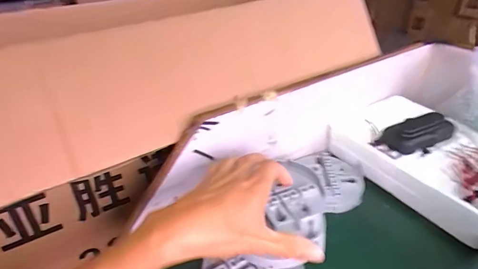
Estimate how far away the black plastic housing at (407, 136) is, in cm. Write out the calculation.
Opposite edges: (371, 145), (451, 123)
True span ≈ 11.9 cm
Span in pixels = √((451 - 371)² + (145 - 123)²) = 83 px
Focal length ≈ 330 px
Depth = focal length · true span / span in pixels = 330 · 11.9 / 83 = 47.3 cm
